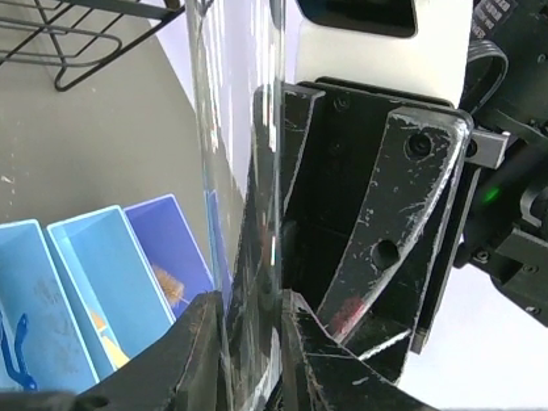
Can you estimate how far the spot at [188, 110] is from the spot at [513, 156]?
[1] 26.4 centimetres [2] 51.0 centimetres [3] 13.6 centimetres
[2]
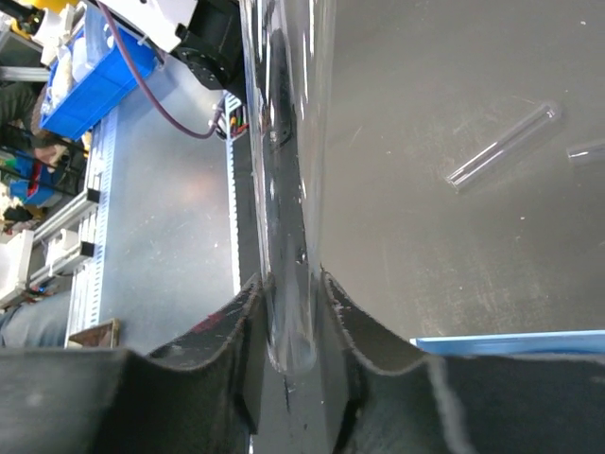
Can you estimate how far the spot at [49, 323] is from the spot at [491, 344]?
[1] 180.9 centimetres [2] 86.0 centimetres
[2]
